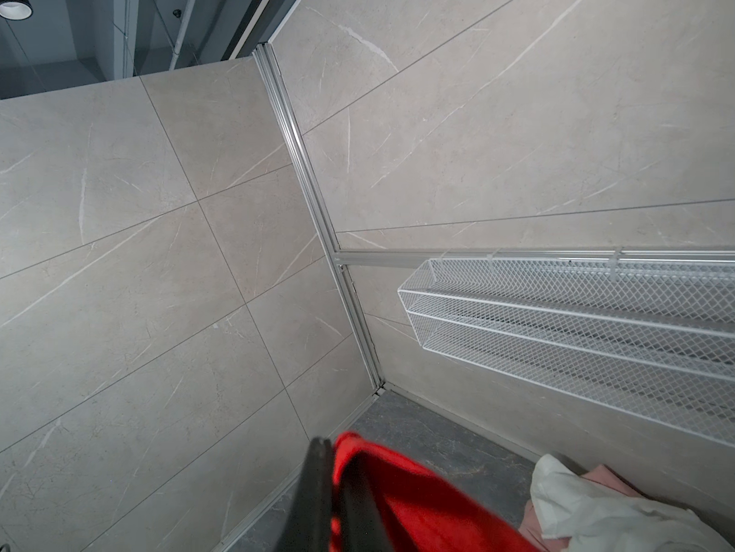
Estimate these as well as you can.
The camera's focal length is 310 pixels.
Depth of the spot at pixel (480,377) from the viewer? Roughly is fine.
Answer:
It's about 0.72 m away.
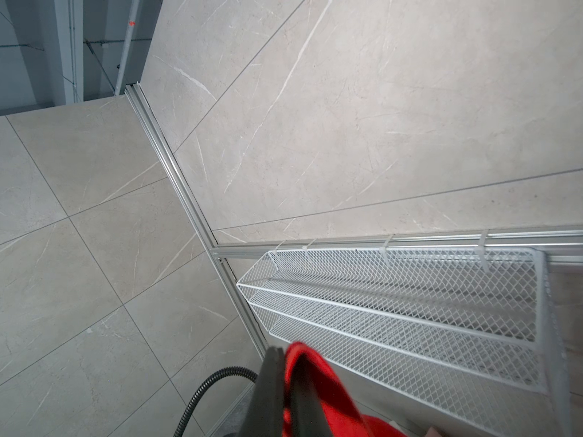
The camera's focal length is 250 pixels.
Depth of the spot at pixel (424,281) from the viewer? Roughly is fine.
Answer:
It's about 0.34 m away.
